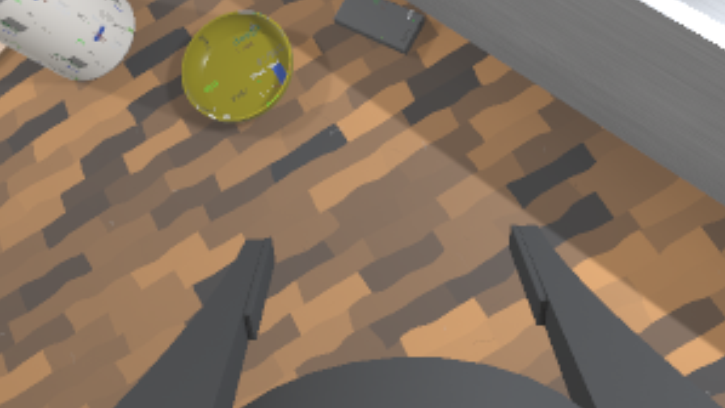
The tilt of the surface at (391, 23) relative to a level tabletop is 0 deg.
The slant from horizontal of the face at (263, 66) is 0 deg.
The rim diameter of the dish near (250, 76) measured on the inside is 7.5 cm.
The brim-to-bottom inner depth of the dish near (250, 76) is 1.5 cm.
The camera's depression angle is 74 deg.
